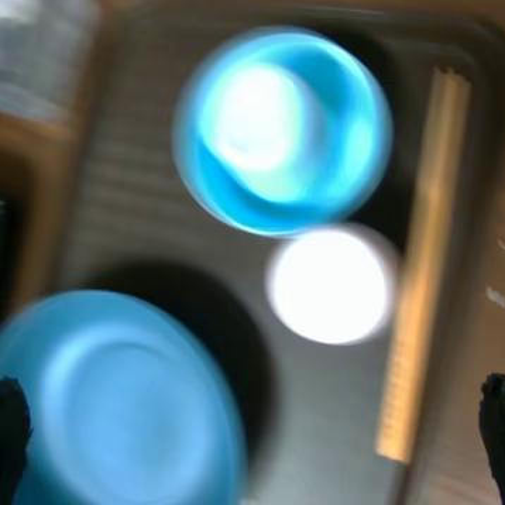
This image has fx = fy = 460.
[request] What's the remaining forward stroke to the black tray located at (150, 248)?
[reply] 23.5 centimetres
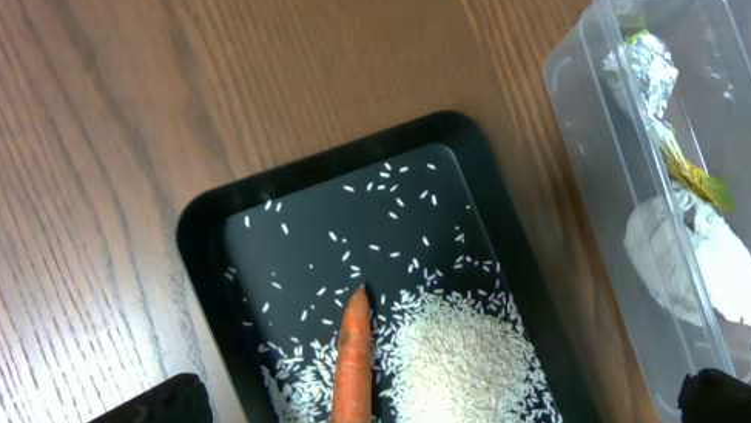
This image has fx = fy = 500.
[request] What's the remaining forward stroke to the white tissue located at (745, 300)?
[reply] 22.3 centimetres
